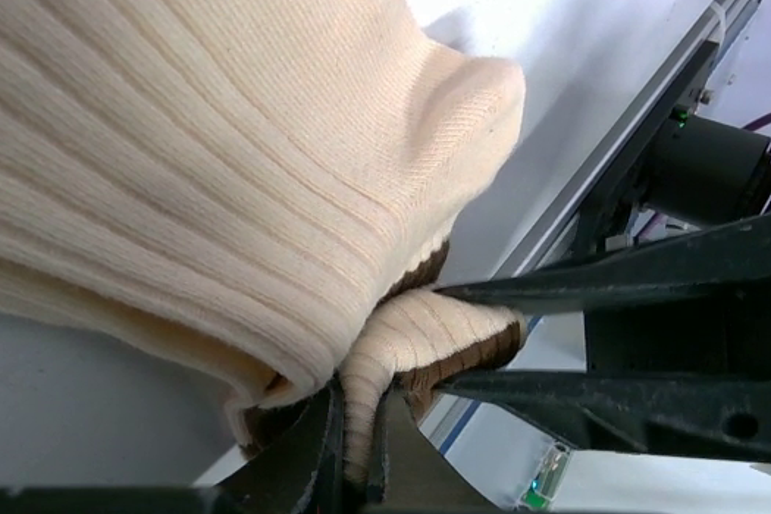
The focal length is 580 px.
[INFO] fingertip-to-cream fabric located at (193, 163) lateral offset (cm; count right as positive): -2.2
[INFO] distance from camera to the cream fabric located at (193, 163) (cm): 8.2
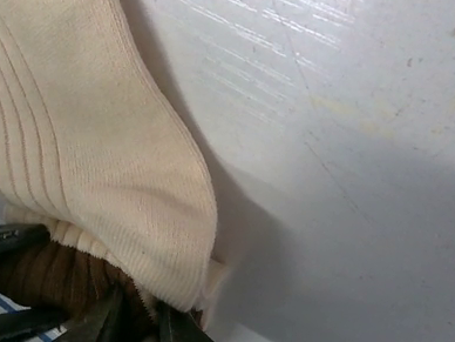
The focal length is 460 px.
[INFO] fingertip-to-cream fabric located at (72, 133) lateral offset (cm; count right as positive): -1.9
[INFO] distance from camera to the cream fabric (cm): 12.4
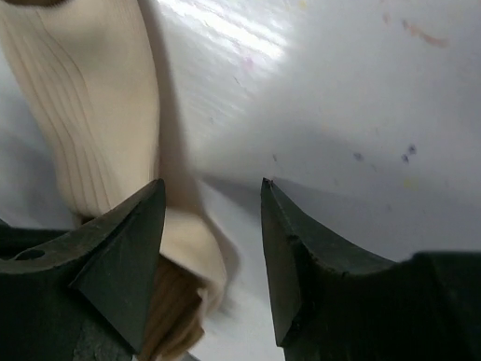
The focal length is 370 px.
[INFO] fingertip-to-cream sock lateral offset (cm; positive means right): -5.6
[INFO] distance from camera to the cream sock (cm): 14.3
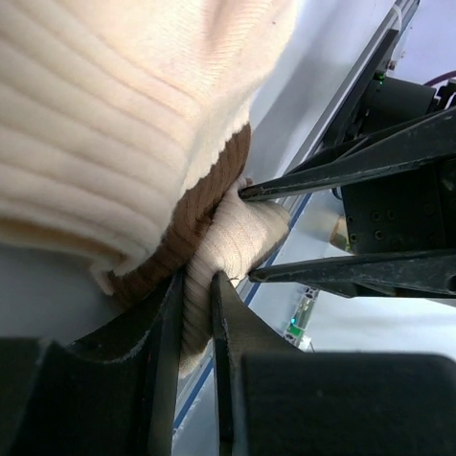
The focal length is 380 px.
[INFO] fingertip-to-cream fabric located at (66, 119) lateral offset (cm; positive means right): -2.3
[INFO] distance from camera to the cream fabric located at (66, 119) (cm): 7.3
